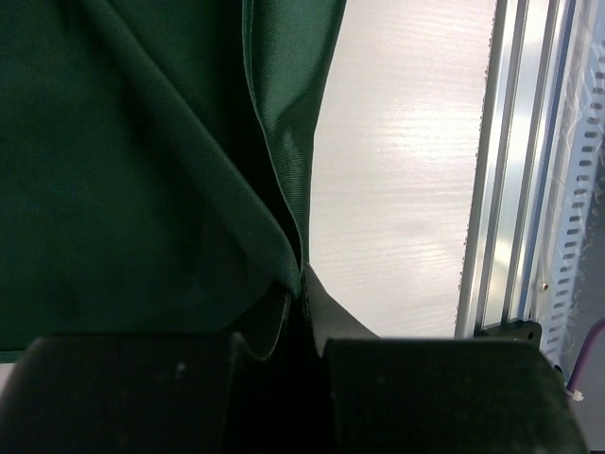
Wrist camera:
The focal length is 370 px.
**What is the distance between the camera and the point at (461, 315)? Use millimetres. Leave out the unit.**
273

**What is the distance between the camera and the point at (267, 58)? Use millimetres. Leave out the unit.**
164

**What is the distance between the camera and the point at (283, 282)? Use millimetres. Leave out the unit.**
123

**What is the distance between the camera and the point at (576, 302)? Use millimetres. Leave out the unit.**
333

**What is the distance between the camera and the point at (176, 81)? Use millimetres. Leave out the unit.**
152

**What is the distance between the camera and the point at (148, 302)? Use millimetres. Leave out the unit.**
171

